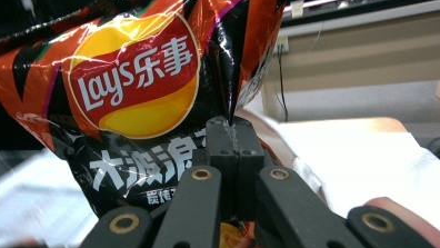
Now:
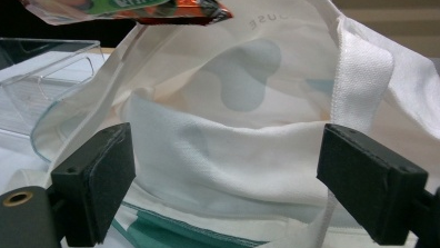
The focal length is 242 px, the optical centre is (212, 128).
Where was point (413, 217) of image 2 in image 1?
on the gripper
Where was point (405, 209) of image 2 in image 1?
on the gripper
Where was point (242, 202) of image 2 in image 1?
out of view
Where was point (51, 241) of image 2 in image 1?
on the gripper
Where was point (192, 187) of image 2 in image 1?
out of view
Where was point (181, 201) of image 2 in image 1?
out of view
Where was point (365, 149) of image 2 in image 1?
on the gripper
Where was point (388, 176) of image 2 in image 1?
on the gripper
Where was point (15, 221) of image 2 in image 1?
on the gripper
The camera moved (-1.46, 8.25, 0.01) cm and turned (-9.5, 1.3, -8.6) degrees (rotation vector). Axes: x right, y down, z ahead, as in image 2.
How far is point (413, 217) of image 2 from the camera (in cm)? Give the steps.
Same point in image 1: it moves with the camera, so can't triangulate
Estimated depth ≈ 6.5 cm
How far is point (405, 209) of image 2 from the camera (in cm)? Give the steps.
Same point in image 1: it moves with the camera, so can't triangulate
Estimated depth ≈ 6.5 cm
